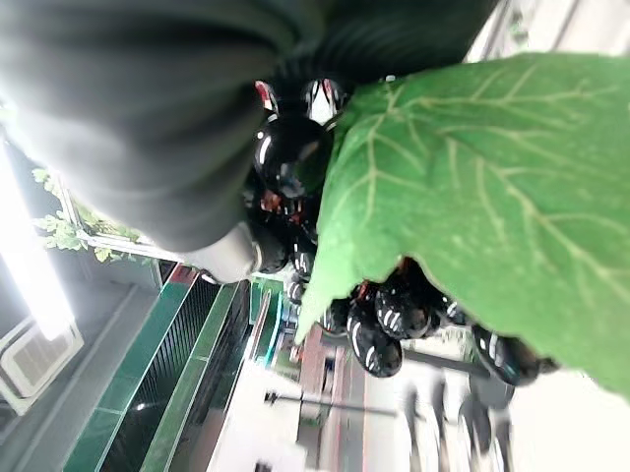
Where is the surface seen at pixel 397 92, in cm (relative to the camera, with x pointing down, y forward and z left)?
(-3.5, 6.9, -2.1)

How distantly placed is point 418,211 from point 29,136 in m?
0.071

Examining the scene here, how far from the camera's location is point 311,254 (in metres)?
0.109

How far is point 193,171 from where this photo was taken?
0.061 meters

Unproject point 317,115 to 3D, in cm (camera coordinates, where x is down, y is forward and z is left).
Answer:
(-4.9, 11.2, -0.6)

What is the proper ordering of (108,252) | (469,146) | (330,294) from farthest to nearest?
1. (108,252)
2. (330,294)
3. (469,146)

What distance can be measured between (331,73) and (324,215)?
0.117 feet

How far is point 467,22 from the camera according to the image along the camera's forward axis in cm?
6.6

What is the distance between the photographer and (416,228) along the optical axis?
64mm

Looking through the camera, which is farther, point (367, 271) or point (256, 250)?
point (256, 250)

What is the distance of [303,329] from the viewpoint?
0.098 meters

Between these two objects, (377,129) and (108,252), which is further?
(108,252)

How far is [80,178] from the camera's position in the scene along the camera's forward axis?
0.193ft

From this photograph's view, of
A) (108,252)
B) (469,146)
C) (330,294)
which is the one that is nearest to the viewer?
(469,146)

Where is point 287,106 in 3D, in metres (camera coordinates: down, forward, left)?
(-0.046, 0.099, 0.004)

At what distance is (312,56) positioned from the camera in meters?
0.072

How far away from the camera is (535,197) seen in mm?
53

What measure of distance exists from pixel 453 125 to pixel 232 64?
0.043 metres

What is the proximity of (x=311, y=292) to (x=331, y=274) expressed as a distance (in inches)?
0.42

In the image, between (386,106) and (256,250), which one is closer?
(386,106)

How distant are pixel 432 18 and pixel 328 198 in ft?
0.139

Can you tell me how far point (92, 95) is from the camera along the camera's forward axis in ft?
0.152
